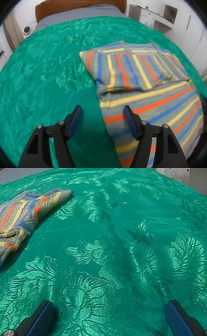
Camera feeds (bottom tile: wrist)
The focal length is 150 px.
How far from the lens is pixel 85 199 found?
246 millimetres

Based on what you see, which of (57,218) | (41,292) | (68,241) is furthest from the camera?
(57,218)

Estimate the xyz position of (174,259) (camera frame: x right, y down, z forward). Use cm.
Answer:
(6.1, 0.6, 11.8)

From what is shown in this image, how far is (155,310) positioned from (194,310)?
0.100 ft

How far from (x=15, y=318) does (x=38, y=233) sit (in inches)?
4.59

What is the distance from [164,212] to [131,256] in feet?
0.303

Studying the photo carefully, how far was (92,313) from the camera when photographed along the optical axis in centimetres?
9.3

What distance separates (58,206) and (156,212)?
16.0 cm

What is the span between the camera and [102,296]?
103 millimetres

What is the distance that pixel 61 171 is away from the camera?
0.621 m

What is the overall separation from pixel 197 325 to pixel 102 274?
0.079 m

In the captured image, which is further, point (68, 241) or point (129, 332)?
point (68, 241)

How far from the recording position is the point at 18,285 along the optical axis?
11.6 centimetres

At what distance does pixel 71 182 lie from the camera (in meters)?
0.370

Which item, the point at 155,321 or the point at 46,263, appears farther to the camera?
the point at 46,263

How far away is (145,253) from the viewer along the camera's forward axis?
0.130m

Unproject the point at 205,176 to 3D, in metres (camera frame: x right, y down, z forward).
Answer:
(1.477, -1.142, 1.612)

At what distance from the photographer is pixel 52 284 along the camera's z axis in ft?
0.378

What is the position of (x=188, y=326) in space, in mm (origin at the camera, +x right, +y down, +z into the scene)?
(46, 40, 64)

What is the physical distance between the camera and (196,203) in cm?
19.8

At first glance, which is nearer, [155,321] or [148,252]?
[155,321]

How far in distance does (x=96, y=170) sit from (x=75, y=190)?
0.240m

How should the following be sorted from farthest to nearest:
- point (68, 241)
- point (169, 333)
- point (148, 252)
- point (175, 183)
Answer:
point (175, 183) → point (68, 241) → point (148, 252) → point (169, 333)
